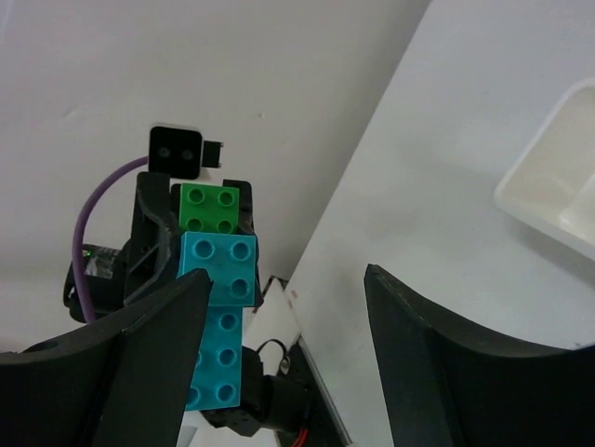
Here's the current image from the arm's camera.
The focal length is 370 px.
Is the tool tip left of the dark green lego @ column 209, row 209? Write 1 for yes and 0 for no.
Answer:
0
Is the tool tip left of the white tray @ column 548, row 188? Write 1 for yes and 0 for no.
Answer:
1
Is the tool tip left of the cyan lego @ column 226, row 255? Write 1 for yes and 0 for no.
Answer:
0
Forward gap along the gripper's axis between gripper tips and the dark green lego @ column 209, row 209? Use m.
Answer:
Around 0.054 m.
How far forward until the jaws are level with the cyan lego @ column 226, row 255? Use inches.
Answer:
Around 0.7 in.
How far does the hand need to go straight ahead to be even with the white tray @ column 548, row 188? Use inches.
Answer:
Around 4.2 in.
